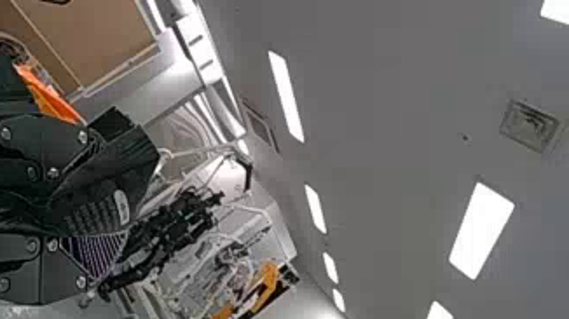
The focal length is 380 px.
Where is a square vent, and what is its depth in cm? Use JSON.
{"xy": [533, 128], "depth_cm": 199.6}
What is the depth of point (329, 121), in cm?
399.2
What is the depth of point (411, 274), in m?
4.530
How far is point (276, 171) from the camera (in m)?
6.630
